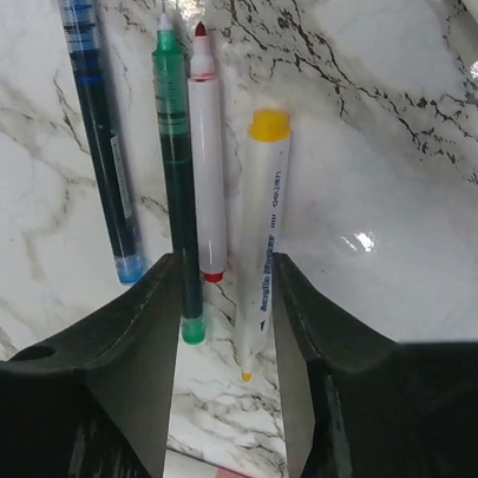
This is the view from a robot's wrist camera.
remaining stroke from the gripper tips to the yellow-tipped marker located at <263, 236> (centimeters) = 0.8
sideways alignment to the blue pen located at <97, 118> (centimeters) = left: 4.0
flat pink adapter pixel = Not in frame.
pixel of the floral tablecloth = Not visible.
